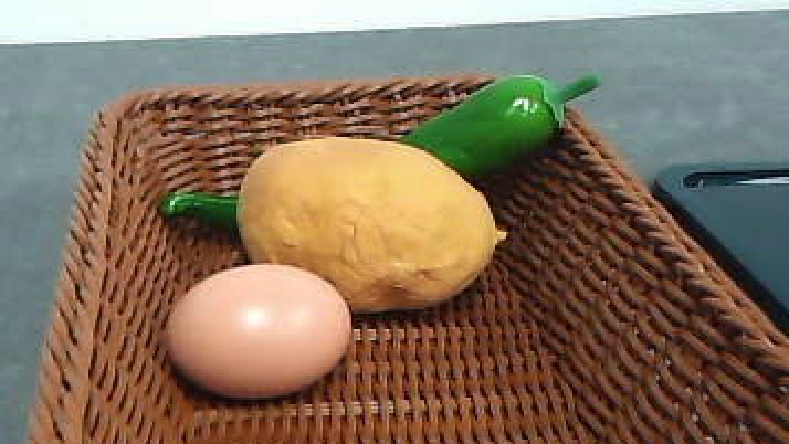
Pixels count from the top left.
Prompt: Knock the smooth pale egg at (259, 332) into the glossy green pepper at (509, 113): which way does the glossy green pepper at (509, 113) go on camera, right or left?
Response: Right

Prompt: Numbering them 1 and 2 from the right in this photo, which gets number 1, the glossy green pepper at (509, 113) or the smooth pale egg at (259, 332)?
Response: The glossy green pepper

